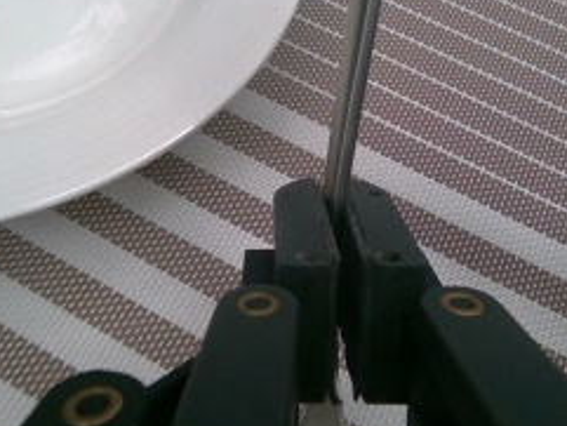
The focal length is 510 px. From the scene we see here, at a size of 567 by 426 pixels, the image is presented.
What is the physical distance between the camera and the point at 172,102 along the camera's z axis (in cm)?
13.3

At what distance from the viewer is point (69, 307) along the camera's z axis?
145mm

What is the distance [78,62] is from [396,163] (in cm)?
10.9

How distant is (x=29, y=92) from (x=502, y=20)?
0.173m

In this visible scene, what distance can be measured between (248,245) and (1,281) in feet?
0.233

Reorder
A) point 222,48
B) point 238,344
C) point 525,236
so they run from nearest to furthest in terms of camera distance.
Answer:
point 238,344, point 222,48, point 525,236

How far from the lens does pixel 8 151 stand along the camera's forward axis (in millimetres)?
127

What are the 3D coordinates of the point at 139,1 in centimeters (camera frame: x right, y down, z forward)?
(-4.9, -7.3, 17.3)

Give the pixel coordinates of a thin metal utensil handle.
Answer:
(361,52)

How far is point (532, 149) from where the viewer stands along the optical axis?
17.6 cm

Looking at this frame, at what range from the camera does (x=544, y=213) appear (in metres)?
0.168

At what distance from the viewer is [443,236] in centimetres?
16.2

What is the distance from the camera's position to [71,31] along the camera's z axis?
0.551 feet

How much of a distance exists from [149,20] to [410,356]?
13.9 centimetres

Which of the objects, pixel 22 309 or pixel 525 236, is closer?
pixel 22 309

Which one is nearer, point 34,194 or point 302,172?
point 34,194

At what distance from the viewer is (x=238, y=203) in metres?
0.160

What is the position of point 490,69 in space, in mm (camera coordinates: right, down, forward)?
(76, -53, 186)
